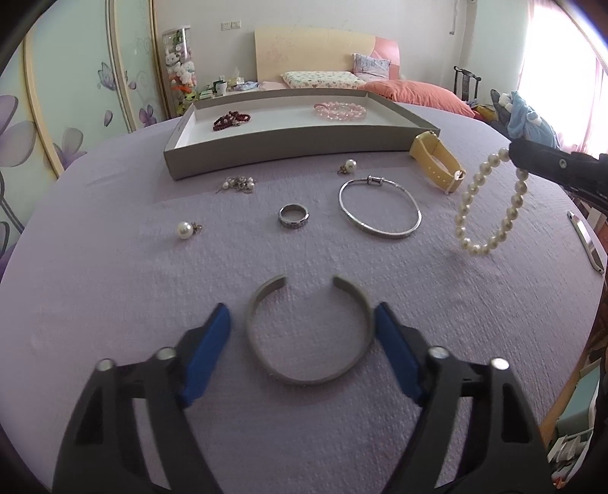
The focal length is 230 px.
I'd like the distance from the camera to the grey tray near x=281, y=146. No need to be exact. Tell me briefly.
Looks like 213 millimeters.
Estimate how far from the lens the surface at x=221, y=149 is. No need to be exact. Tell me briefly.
It's roughly 197 millimeters from the lens.
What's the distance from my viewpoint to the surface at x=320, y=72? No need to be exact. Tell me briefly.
I'd estimate 1662 millimeters.
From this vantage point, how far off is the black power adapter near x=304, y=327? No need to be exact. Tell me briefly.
This image doesn't seem to have a black power adapter in it.
